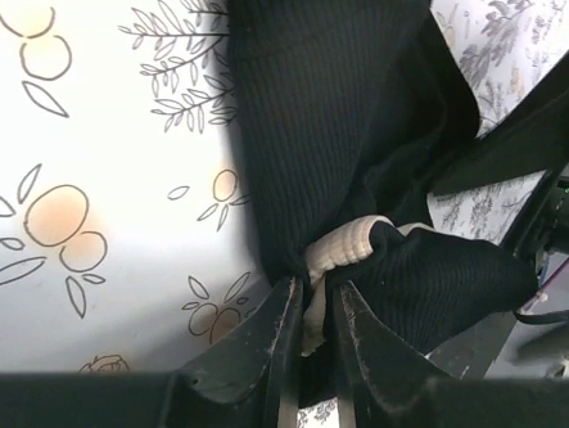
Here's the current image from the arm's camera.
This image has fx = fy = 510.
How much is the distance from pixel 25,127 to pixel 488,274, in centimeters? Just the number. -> 14.0
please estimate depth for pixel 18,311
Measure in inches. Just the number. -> 3.9
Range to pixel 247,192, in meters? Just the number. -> 0.138
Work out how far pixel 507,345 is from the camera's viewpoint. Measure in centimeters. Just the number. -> 43.5
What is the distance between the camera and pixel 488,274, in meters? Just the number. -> 0.164
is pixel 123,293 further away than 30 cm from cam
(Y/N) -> N.
